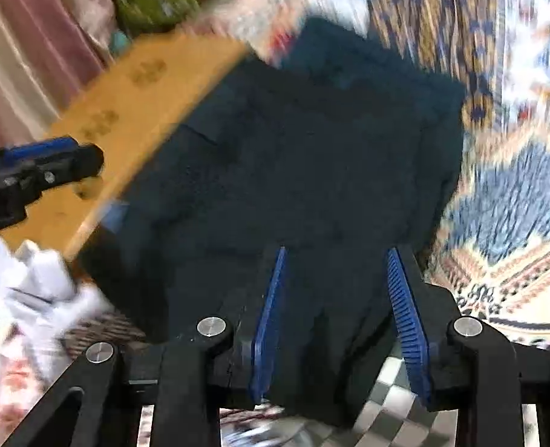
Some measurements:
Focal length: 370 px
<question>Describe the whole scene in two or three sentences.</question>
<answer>A large piece of dark, nearly black cloth lies spread out in the middle of the view, with black gripper parts with blue ridged pads reaching in from the bottom. Around it are patterned fabrics, an orange-brown panel with darker marks and a bunched white cloth at the left. A black-and-white checkered surface shows near the bottom.</answer>
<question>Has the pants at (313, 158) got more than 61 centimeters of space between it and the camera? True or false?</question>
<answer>False.</answer>
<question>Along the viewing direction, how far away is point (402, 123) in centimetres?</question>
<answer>30.7</answer>
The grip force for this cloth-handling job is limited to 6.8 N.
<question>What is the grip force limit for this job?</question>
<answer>The grip force limit is 6.8 N.</answer>
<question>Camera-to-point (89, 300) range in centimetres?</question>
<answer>34.9</answer>
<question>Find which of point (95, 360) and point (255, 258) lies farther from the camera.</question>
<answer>point (255, 258)</answer>
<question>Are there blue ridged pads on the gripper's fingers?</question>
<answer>Yes, the gripper's fingers have blue ridged pads.</answer>
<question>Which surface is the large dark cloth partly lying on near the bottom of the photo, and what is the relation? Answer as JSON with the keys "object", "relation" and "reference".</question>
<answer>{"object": "large dark cloth", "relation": "on", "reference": "checkered surface"}</answer>
